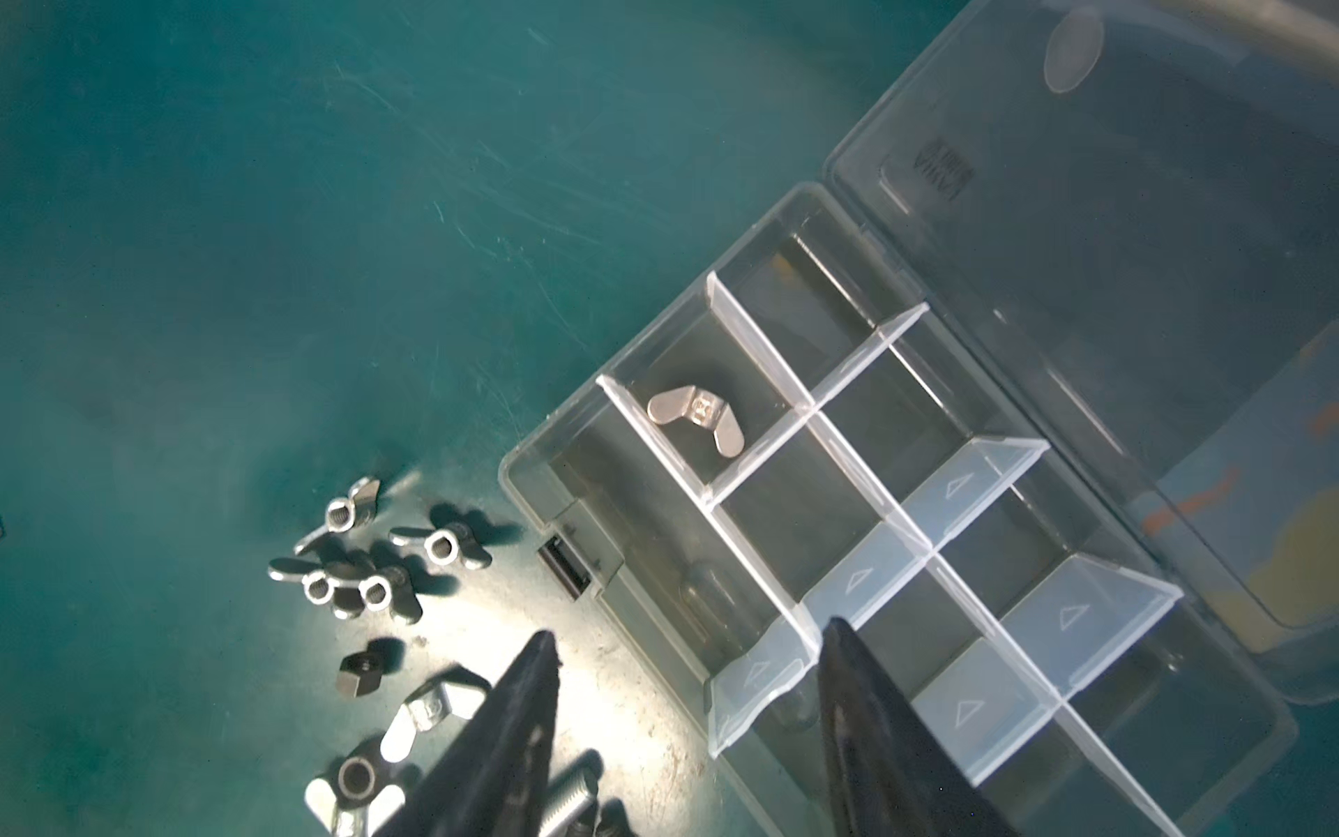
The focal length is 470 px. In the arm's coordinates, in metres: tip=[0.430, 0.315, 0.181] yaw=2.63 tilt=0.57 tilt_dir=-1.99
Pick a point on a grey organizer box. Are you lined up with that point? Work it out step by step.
Grey organizer box: at (899, 510)
Where the gripper would land: (688, 534)
Offset right in the image ≈ 0.091 m
Offset up in the image ≈ 0.019 m
Image right, in the arm's axes = (cos(yaw), sin(yaw)) = (cos(2.63), sin(2.63)) = (-0.872, 0.490)
Image up, in the arm's axes = (-sin(yaw), cos(yaw)) = (-0.490, -0.872)
Move = offset right × image right + offset up × image up = 0.091 × (-0.872, 0.490) + 0.019 × (-0.490, -0.872) = (-0.089, 0.028) m
Goal = tip + move = (0.430, 0.315) + (-0.089, 0.028) = (0.341, 0.343) m
Length of the move = √((-0.089)² + 0.028²) = 0.093 m
Lined up (within 0.02 m)? 0.093 ≥ 0.02, so no
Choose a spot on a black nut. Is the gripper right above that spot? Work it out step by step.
Black nut: at (360, 667)
Where the gripper would land: (688, 534)
Offset right in the image ≈ -0.182 m
Offset up in the image ≈ -0.070 m
Image right, in the arm's axes = (cos(yaw), sin(yaw)) = (cos(2.63), sin(2.63)) = (-0.872, 0.490)
Image up, in the arm's axes = (-sin(yaw), cos(yaw)) = (-0.490, -0.872)
Move = offset right × image right + offset up × image up = -0.182 × (-0.872, 0.490) + (-0.070) × (-0.490, -0.872) = (0.193, -0.028) m
Goal = tip + move = (0.430, 0.315) + (0.193, -0.028) = (0.623, 0.287) m
Length of the move = √(0.193² + (-0.028)²) = 0.195 m
Lined up (within 0.02 m)? 0.195 ≥ 0.02, so no
